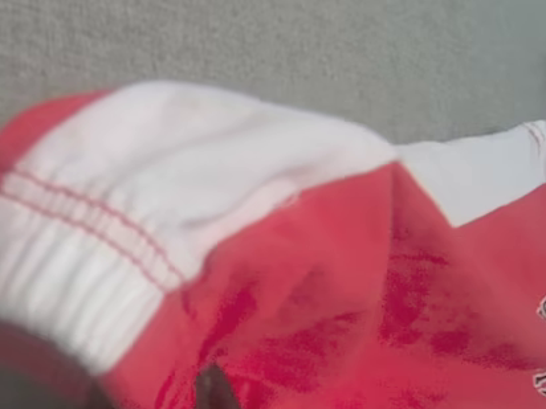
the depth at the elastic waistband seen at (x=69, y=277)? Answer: 3.1 in.
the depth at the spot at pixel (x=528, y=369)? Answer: 9.0 in.
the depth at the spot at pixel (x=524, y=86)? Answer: 15.4 in.
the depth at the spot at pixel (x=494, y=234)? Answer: 9.9 in.
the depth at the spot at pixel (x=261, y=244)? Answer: 4.1 in.
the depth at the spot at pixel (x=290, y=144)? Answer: 4.7 in.
